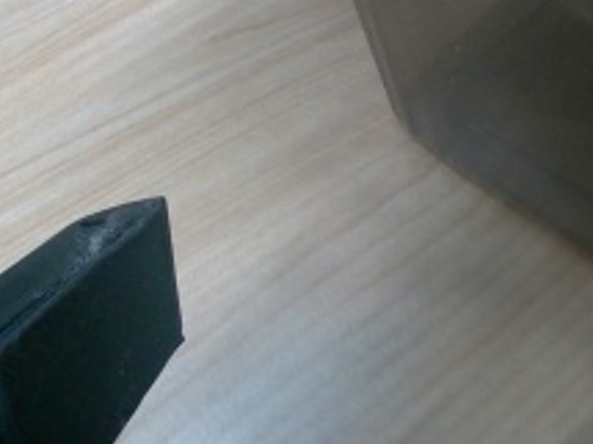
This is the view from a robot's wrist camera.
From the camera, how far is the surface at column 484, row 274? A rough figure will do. Roughly 15cm from the viewpoint.
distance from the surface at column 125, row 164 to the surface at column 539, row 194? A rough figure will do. ~13cm
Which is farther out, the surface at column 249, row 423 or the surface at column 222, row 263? Looks like the surface at column 222, row 263.
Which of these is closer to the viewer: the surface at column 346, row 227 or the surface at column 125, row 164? The surface at column 346, row 227 is nearer.
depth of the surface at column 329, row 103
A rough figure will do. Somewhere near 19cm.
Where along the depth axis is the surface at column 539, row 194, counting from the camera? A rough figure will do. The camera is 15cm from the surface at column 539, row 194.
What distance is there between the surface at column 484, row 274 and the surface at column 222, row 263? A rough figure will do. Straight line: 7cm.
